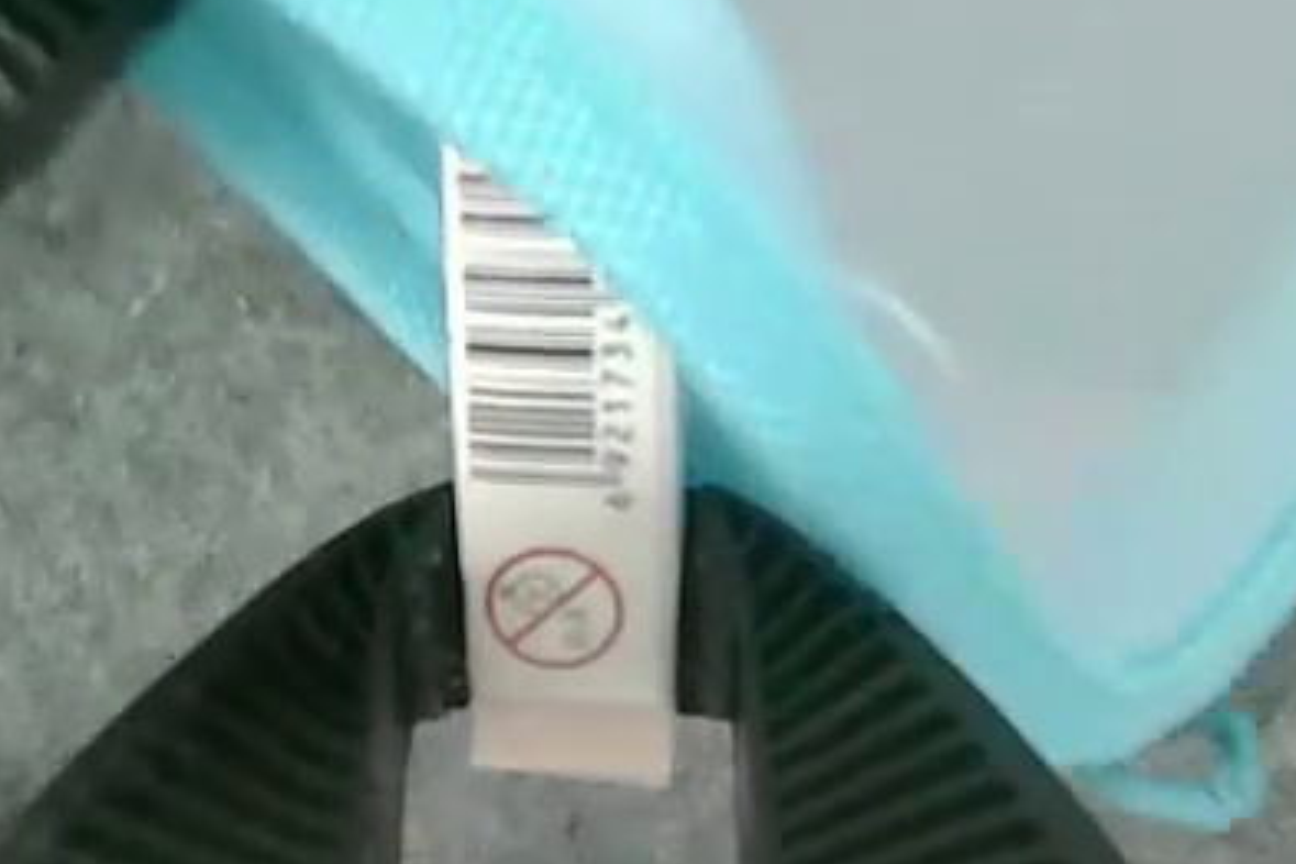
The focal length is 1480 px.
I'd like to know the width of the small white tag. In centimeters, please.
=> 1.8 centimeters
